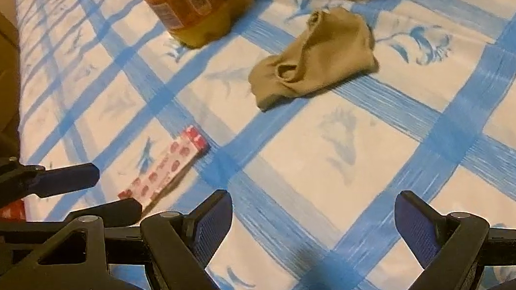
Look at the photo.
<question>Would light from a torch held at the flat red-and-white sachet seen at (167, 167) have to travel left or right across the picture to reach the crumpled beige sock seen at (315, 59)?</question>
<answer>right</answer>
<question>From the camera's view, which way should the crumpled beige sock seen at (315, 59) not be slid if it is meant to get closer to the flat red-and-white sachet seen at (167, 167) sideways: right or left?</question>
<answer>right</answer>
